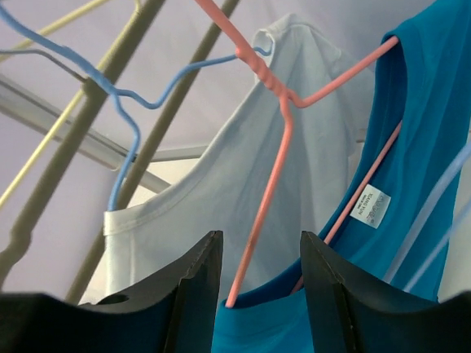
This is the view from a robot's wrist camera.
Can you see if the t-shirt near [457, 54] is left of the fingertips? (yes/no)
no
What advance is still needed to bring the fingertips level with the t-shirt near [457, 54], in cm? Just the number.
13.0
